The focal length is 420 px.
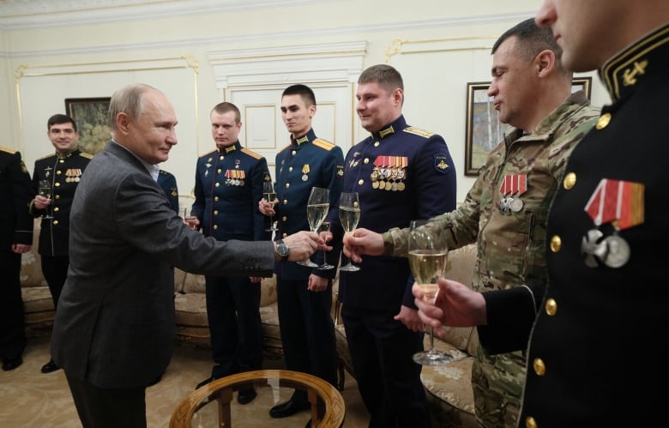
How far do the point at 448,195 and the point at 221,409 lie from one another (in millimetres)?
1376

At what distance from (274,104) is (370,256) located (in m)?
3.18

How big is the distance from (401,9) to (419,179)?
3.00m

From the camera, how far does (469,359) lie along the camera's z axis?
8.29 ft

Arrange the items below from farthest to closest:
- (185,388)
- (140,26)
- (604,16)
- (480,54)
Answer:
(140,26) > (480,54) > (185,388) > (604,16)

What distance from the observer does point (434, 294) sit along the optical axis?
1.01 m

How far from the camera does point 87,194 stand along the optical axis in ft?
4.99

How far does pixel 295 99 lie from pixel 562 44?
227 cm

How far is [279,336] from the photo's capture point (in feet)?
10.7

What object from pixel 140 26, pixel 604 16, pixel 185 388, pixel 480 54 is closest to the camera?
pixel 604 16

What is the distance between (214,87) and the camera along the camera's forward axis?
4.99 m

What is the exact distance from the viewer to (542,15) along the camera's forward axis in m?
0.81

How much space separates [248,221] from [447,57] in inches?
103

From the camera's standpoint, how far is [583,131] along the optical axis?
108cm

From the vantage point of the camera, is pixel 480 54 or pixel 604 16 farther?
pixel 480 54

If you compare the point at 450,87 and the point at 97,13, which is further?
the point at 97,13

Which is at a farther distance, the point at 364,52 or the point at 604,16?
the point at 364,52

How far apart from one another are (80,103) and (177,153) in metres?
1.52

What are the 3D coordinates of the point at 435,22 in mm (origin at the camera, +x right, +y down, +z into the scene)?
(999, -1897, 4215)

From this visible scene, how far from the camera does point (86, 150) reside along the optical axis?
5.48m

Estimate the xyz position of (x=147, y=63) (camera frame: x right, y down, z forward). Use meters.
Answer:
(-2.26, -1.83, 5.16)

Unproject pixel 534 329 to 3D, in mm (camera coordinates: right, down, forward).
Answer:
(351, 203, 744)

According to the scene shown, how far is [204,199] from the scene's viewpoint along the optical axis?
3.38 meters
